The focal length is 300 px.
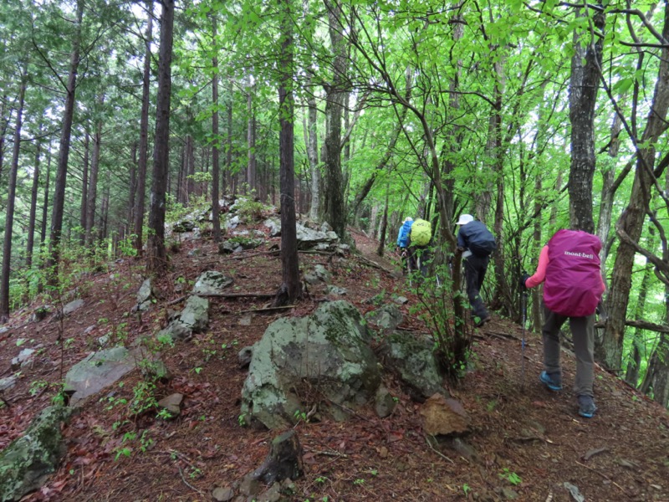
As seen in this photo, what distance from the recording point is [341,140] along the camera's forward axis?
955 centimetres

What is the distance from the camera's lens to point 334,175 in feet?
29.4

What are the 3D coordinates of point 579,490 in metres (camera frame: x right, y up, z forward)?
(2.03, -1.98, 2.51)

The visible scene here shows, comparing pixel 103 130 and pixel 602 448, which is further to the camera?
pixel 103 130

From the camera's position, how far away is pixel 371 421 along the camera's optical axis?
10.3 feet

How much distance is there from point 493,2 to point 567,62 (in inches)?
132

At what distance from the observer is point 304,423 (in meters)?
3.07

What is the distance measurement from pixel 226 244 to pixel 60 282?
365 centimetres

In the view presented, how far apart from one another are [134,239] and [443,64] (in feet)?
29.1

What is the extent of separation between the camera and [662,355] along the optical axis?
11.9 meters

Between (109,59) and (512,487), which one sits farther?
(109,59)

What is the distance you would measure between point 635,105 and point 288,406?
4275mm

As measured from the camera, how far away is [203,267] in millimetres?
7203

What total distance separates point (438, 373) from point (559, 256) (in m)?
1.96

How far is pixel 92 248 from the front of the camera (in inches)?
294

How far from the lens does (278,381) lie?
332 centimetres

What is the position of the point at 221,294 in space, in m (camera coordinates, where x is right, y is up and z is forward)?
(-2.16, -0.84, 5.77)

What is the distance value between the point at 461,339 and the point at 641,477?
178 cm

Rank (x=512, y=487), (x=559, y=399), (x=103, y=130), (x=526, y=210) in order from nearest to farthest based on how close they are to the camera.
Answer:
(x=512, y=487) → (x=559, y=399) → (x=526, y=210) → (x=103, y=130)

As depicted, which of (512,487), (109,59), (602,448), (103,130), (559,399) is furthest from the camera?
(103,130)

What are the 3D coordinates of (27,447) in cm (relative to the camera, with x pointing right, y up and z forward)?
(-296, -189, 291)

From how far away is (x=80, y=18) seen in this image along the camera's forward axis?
9.14 metres

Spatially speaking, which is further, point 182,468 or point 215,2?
point 215,2
